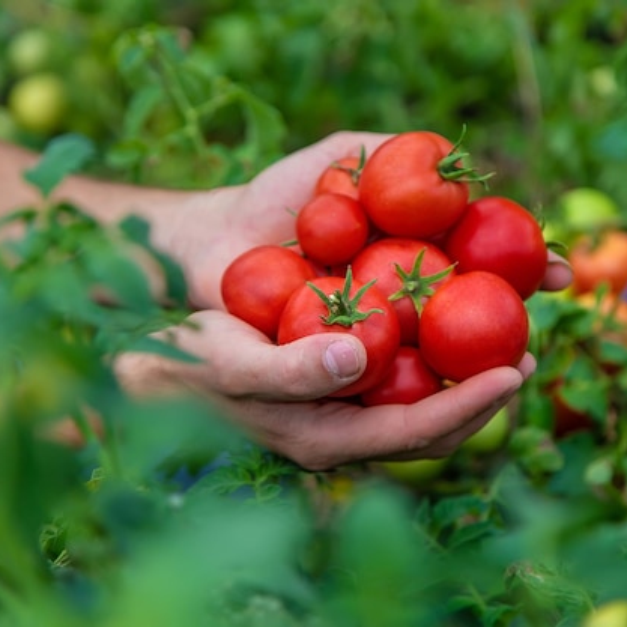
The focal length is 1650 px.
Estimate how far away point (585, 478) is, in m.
1.000
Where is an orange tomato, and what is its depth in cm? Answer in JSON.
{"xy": [606, 262], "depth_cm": 124.0}
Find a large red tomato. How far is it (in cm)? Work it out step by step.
Position in the image: (348, 319)
Endpoints: (295, 292), (394, 354)
Span in the image = √((394 - 295)² + (354 - 292)²) = 117 px
Actual span ≈ 6.0 cm
Distance = focal length × actual span / span in the image = 1650 × 6.0 / 117 = 84.6 cm
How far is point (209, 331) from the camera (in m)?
0.877
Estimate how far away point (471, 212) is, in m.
0.915
